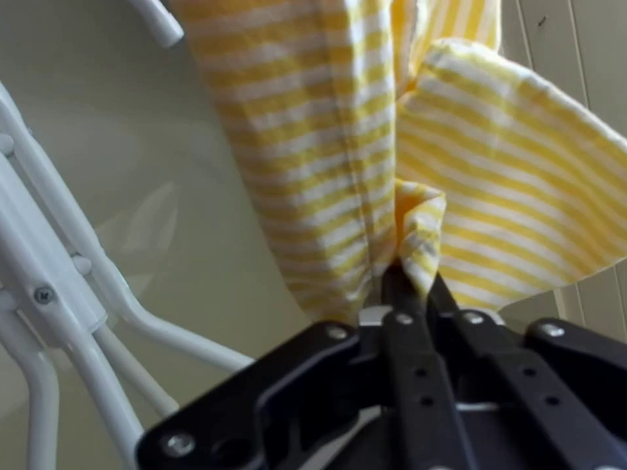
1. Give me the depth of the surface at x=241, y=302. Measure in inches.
70.0 inches
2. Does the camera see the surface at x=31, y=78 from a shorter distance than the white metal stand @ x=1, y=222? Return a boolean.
false
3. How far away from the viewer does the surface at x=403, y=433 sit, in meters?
0.077 meters
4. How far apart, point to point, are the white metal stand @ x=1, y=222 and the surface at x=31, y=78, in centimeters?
132.0 centimeters
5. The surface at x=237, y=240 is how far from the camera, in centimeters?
176.6 centimeters
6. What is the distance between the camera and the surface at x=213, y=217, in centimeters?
171.5 centimeters
